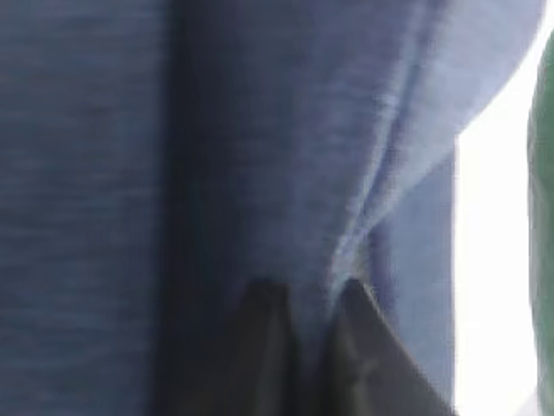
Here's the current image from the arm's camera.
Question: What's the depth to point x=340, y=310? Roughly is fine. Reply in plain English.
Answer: From the viewpoint of this photo, point x=340, y=310 is 11 centimetres away.

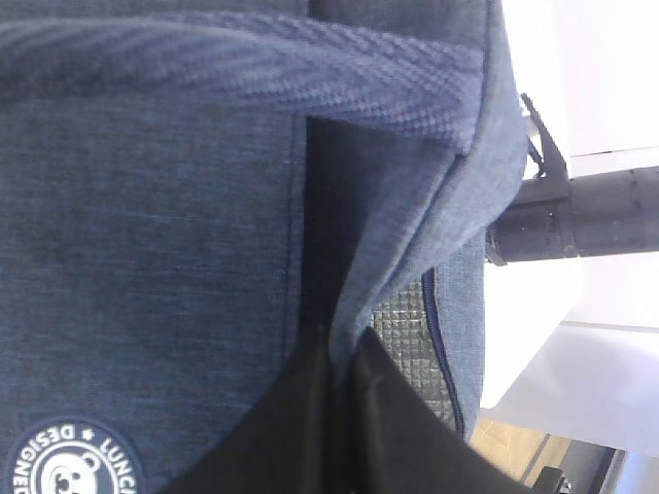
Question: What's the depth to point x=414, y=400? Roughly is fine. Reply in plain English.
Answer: From the viewpoint of this photo, point x=414, y=400 is 9 centimetres away.

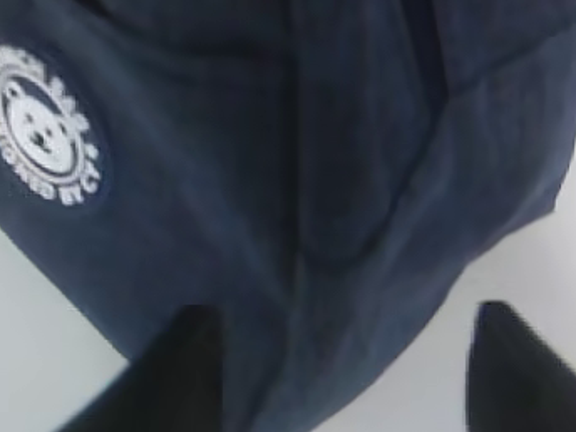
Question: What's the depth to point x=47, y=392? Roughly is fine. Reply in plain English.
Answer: From the viewpoint of this photo, point x=47, y=392 is 23 centimetres away.

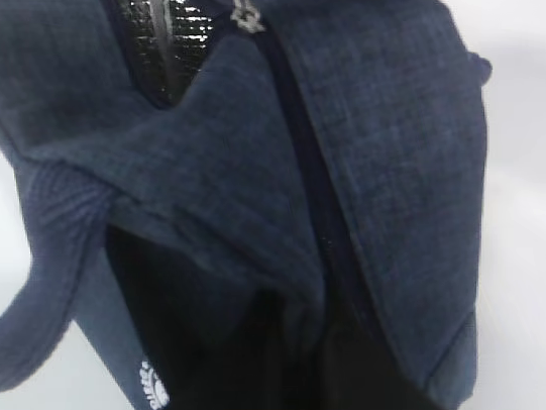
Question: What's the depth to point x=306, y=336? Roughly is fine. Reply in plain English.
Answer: From the viewpoint of this photo, point x=306, y=336 is 9 centimetres away.

